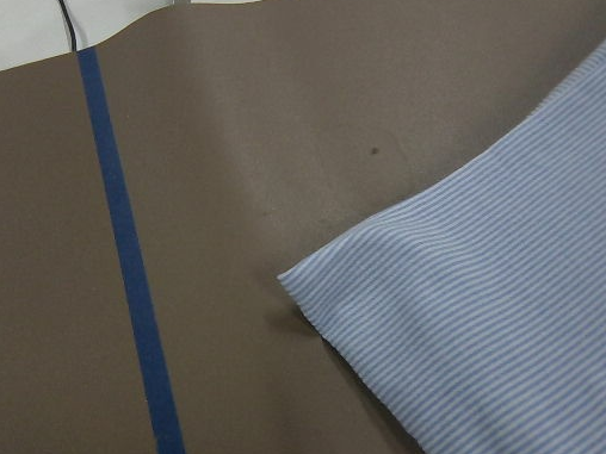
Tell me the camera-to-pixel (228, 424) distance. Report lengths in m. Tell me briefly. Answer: Around 0.203 m.
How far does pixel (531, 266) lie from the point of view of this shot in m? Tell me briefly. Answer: About 0.229 m.
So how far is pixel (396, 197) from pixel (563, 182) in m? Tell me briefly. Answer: I get 0.072 m.
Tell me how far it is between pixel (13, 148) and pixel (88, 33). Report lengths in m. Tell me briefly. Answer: Around 0.221 m.
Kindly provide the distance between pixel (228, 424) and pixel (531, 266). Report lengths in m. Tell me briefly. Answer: They're about 0.136 m apart.
